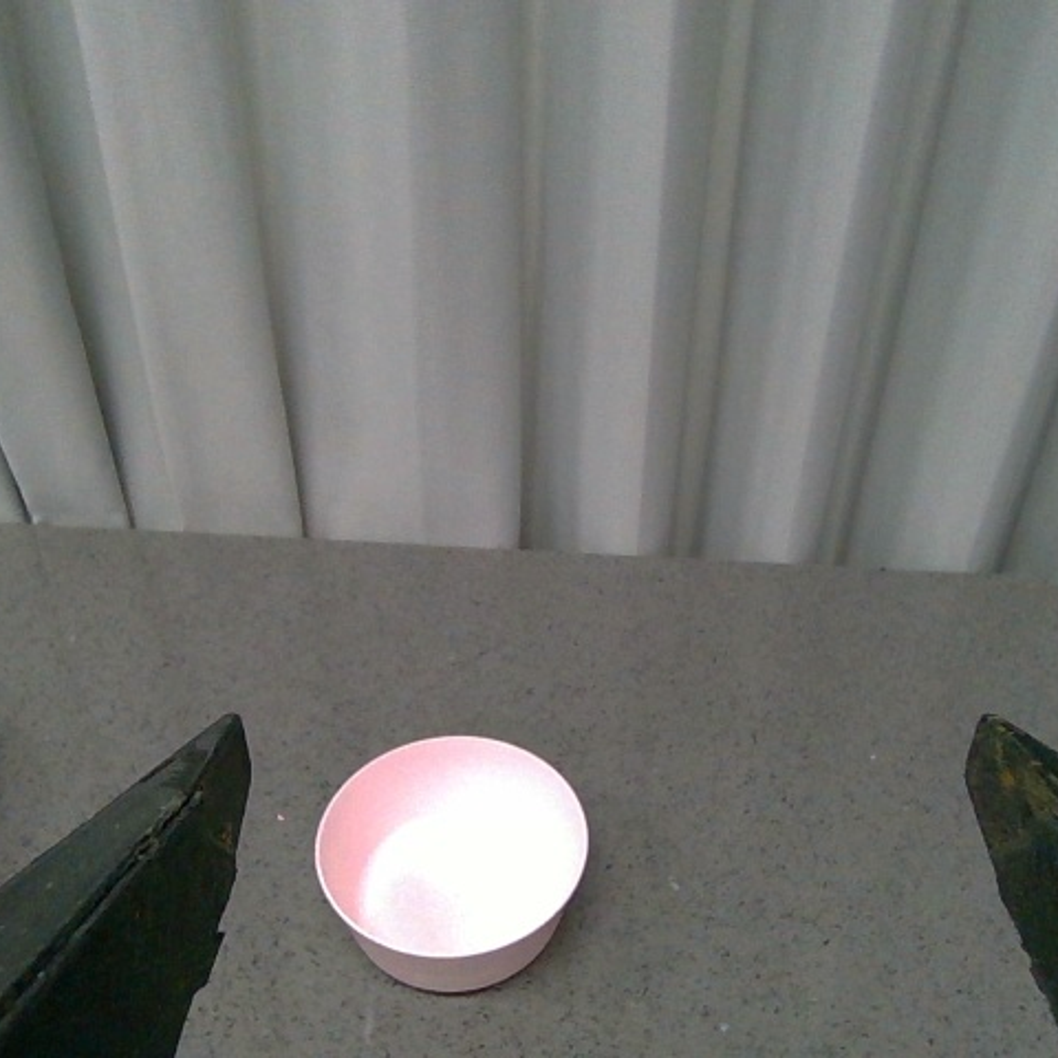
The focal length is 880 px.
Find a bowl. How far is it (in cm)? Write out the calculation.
Pixel: (450, 860)
Opposite edges: (386, 755), (531, 960)
Apparent size = √((531 − 386)² + (960 − 755)²) = 251 px
Physical size ≈ 11.8 cm
Distance = focal length × physical size ÷ apparent size = 880 × 11.8 ÷ 251 = 41.4 cm
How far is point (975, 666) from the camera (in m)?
0.571
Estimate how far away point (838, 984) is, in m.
0.381
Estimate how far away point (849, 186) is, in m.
0.552
